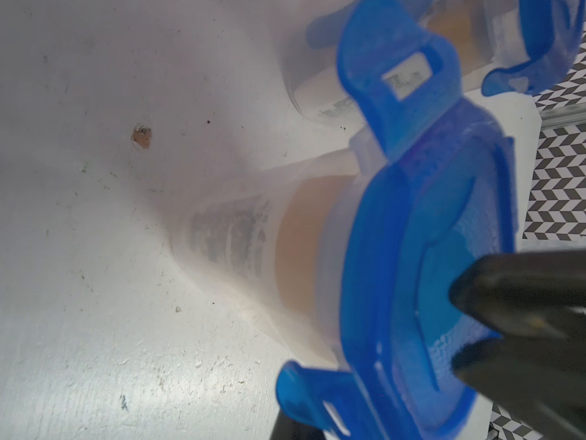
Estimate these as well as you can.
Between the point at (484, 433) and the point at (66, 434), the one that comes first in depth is the point at (66, 434).
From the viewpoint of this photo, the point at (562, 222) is 66.2 cm away.
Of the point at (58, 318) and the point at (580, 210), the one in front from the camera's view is the point at (58, 318).
